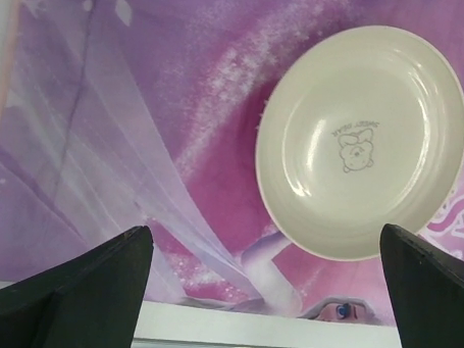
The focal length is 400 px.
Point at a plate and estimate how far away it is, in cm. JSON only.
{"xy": [362, 137], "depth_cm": 35.1}
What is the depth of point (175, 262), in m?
0.332
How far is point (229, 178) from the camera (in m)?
0.327
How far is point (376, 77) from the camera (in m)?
0.337
